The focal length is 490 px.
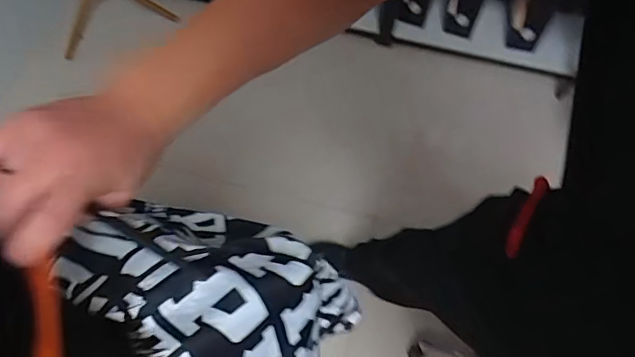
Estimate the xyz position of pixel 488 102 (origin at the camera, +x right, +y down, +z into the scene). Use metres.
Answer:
(0.558, -0.248, 1.598)

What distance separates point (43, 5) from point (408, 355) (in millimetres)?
1391

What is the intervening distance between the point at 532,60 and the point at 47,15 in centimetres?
148.8

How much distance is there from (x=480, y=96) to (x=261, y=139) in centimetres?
73.5

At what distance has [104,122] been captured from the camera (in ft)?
1.052

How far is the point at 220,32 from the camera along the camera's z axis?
0.376 meters

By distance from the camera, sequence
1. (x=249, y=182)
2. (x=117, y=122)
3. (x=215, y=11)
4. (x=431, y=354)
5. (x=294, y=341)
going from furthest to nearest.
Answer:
(x=249, y=182), (x=431, y=354), (x=294, y=341), (x=215, y=11), (x=117, y=122)

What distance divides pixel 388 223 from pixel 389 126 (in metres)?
0.311

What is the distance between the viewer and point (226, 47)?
1.251 feet

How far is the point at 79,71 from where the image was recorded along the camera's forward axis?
157.8 centimetres

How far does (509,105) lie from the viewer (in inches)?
63.25

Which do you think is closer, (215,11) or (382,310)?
(215,11)

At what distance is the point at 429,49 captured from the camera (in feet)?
4.941

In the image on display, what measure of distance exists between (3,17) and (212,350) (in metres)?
1.407

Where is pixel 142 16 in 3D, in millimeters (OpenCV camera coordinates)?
(-567, -523, 1585)

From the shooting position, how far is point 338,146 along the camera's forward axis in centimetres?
152.7

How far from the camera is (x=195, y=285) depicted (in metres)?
0.401

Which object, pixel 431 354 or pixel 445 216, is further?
pixel 445 216

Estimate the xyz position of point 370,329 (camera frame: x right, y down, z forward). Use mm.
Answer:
(129, 370, 1202)

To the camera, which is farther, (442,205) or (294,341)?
(442,205)

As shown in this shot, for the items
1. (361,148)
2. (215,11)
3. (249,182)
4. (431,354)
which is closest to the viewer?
(215,11)

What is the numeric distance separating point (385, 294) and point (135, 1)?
118.9 cm

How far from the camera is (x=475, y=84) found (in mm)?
1584
